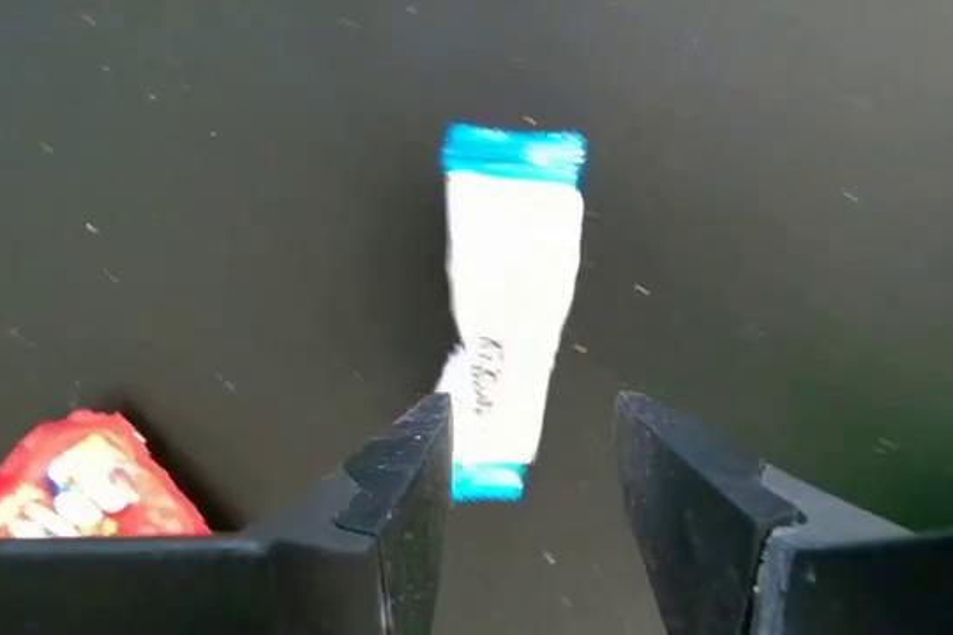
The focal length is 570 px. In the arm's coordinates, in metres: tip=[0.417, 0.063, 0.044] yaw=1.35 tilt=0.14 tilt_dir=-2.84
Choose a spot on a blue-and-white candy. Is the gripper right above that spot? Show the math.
Blue-and-white candy: at (512, 300)
Spot straight below the gripper: (540, 364)
Offset right in the image ≈ -0.007 m
Offset up in the image ≈ 0.016 m
Image right, in the arm's axes = (cos(yaw), sin(yaw)) = (cos(1.35), sin(1.35)) = (0.219, 0.976)
Image up, in the arm's axes = (-sin(yaw), cos(yaw)) = (-0.976, 0.219)
Move = offset right * image right + offset up * image up = -0.007 * (0.219, 0.976) + 0.016 * (-0.976, 0.219) = (-0.017, -0.003) m
New position = tip + move = (0.417, 0.063) + (-0.017, -0.003) = (0.400, 0.060) m
Distance to move = sqrt((-0.017)^2 + (-0.003)^2) = 0.017 m
Lined up (within 0.02 m)? 0.017 < 0.02, so yes
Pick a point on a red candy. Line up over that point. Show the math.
Red candy: at (67, 480)
Spot straight below the gripper: (540, 364)
Offset right in the image ≈ -0.127 m
Offset up in the image ≈ -0.036 m
Image right, in the arm's axes = (cos(yaw), sin(yaw)) = (cos(1.35), sin(1.35)) = (0.219, 0.976)
Image up, in the arm's axes = (-sin(yaw), cos(yaw)) = (-0.976, 0.219)
Move = offset right * image right + offset up * image up = -0.127 * (0.219, 0.976) + (-0.036) * (-0.976, 0.219) = (0.007, -0.132) m
New position = tip + move = (0.417, 0.063) + (0.007, -0.132) = (0.424, -0.069) m
Distance to move = sqrt(0.007^2 + (-0.132)^2) = 0.132 m
Lined up already (within 0.02 m)? 0.132 >= 0.02, so no
